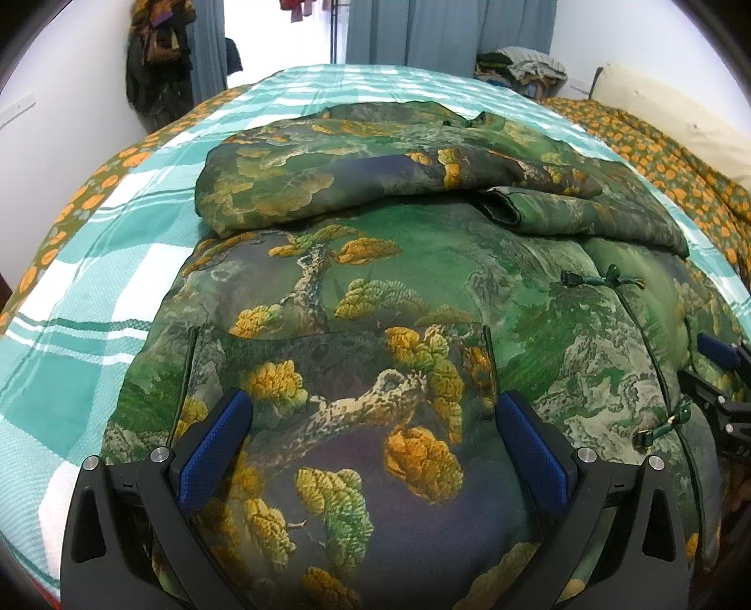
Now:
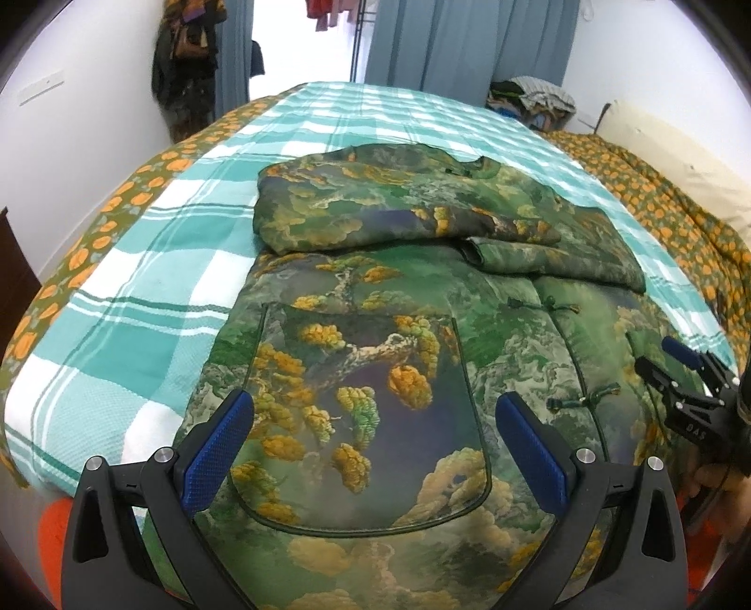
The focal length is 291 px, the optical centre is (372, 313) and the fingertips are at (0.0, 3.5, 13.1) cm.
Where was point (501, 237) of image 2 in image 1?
[534, 186]
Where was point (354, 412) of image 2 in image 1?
[326, 515]
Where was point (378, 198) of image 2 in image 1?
[357, 146]
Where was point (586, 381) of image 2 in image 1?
[670, 392]
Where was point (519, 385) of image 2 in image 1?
[590, 422]
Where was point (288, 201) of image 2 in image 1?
[234, 165]
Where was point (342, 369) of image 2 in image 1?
[304, 437]
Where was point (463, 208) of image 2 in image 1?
[476, 150]
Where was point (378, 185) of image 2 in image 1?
[358, 137]
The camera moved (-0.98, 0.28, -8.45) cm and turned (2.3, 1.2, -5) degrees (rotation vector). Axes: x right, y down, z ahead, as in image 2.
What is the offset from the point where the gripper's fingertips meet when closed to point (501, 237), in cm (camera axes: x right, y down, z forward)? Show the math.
Same point in image 1: (534, 186)
Lens distortion: too large to triangulate
Estimated depth ≈ 26.2 cm
Right of the camera ≈ 12.9 cm
Down from the camera ≈ -7.6 cm
From the fingertips = (right, down, depth) - fingertips = (12.9, -7.6, 26.2) - (0.0, 3.5, 13.1) = (12.9, -11.1, 13.1) cm
Is that point where the fingertips would close? no
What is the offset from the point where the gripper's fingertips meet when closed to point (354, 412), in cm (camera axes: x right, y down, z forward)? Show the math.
Same point in image 1: (326, 515)
Lens distortion: too large to triangulate
Estimated depth ≈ 13.9 cm
Right of the camera ≈ -0.9 cm
Down from the camera ≈ 4.9 cm
From the fingertips = (right, down, depth) - fingertips = (-0.9, 4.9, 13.9) - (0.0, 3.5, 13.1) = (-0.9, 1.4, 0.8) cm
Is that point where the fingertips would close? maybe
